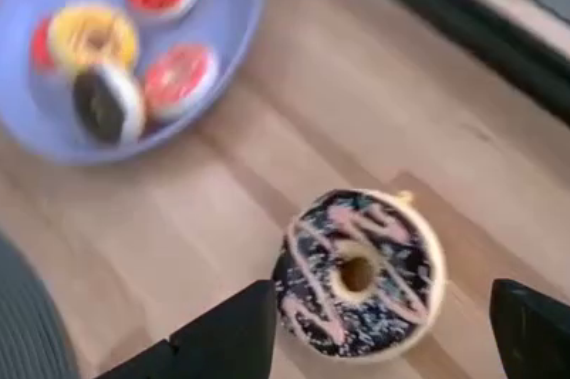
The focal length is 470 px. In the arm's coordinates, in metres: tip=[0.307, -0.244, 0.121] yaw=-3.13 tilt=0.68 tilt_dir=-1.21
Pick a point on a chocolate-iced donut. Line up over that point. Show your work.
Chocolate-iced donut: at (358, 276)
Going straight down, the gripper lands at: (431, 322)
Offset right in the image ≈ -0.032 m
Offset up in the image ≈ 0.021 m
Image right, in the arm's axes = (cos(yaw), sin(yaw)) = (cos(-3.13), sin(-3.13)) = (-1.000, -0.012)
Image up, in the arm's axes = (-sin(yaw), cos(yaw)) = (0.012, -1.000)
Move = offset right × image right + offset up × image up = -0.032 × (-1.000, -0.012) + 0.021 × (0.012, -1.000) = (0.032, -0.021) m
Target = tip + move = (0.307, -0.244) + (0.032, -0.021) = (0.339, -0.265) m
Length of the move = √(0.032² + (-0.021)²) = 0.038 m
Lined up to begin with (within 0.02 m)? 0.038 ≥ 0.02, so no
